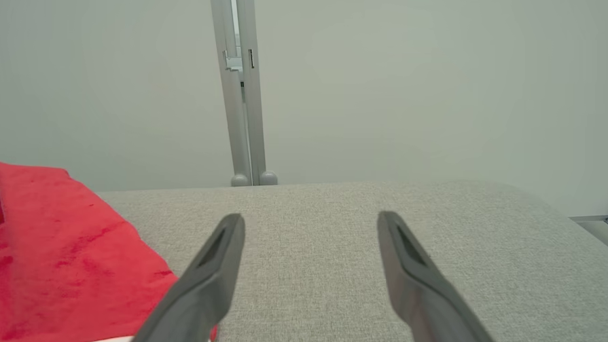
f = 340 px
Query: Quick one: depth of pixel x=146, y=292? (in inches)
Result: That's 9.3 in.
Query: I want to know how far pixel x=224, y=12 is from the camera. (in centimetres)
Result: Roughly 63.8 cm.
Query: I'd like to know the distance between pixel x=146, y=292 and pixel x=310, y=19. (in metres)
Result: They're about 0.583 m apart.
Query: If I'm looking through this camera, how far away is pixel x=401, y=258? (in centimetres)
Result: Depth: 8.6 cm.
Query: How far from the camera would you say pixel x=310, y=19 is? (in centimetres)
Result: Roughly 66.1 cm from the viewpoint.
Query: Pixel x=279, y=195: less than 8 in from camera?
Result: nope
